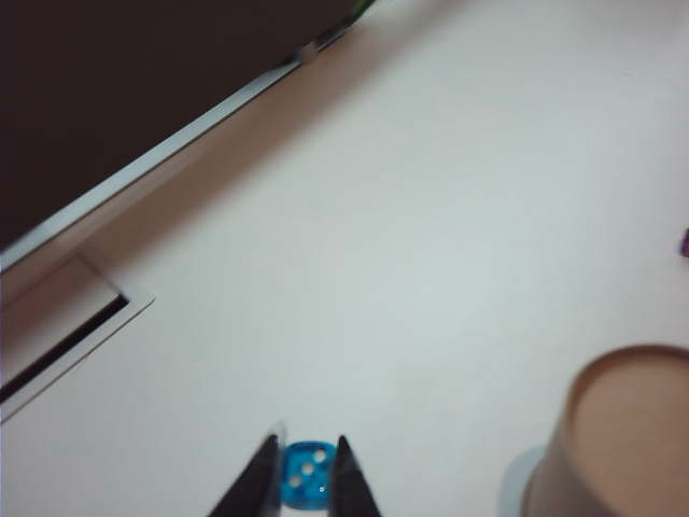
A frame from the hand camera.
<question>distance camera the blue die at (307, 473)
(Unit: centimeters) Answer in JSON.</question>
<answer>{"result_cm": 10.2}</answer>
<question>How far into the scene is the point at (362, 419), counting from the camera in centimeters? Answer in JSON.</question>
<answer>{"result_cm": 23.8}</answer>
<question>Quick one: the point at (42, 452) nearer the lens than the point at (453, 430)? Answer in JSON.</question>
<answer>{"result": false}</answer>
<question>Please tell me whether the point at (632, 464) or the point at (360, 77) is farther from the camera. Answer in JSON.</question>
<answer>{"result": "point at (360, 77)"}</answer>
<question>What's the z-distance of the point at (645, 403) from the camera in centimeters? Answer in JSON.</question>
<answer>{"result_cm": 12.4}</answer>
<question>How far is it from the point at (96, 245) over to the point at (453, 430) in centimeters? Answer in JSON.</question>
<answer>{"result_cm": 31.5}</answer>
<question>From this vantage point, how far off is the point at (96, 245) in centimeters? Answer in JSON.</question>
<answer>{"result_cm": 39.2}</answer>
